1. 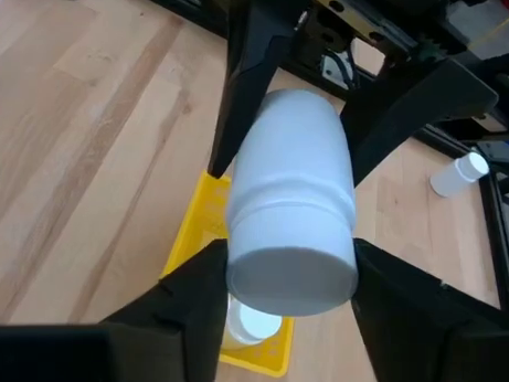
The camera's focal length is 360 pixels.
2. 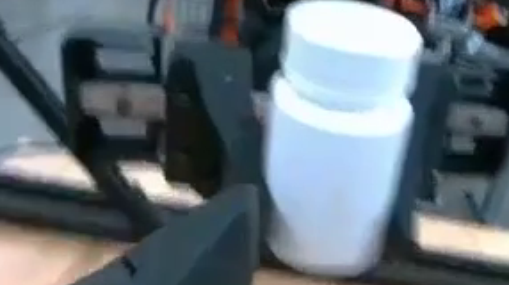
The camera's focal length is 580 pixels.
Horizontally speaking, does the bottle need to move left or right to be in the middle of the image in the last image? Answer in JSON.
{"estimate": "left"}
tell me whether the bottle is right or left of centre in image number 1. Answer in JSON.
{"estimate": "right"}
